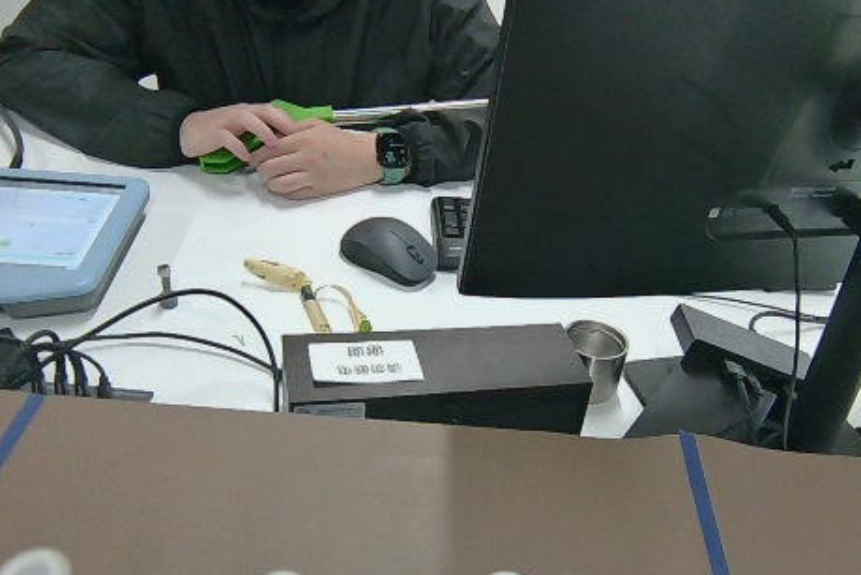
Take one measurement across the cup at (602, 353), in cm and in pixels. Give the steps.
True size ≈ 6.6 cm
Endpoints: (591, 320), (615, 393)
Size in the image = √((615 - 591)² + (393 - 320)²) = 77 px
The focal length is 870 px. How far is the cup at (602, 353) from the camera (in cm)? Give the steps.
Distance from the camera = focal length · true size / size in the image = 870 · 6.6 / 77 = 74.6 cm
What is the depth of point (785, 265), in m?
0.669
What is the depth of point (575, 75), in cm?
52.0
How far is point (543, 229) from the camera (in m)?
0.588
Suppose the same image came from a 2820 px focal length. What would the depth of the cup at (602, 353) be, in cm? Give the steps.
Distance from the camera = focal length · true size / size in the image = 2820 · 6.6 / 77 = 241.7 cm
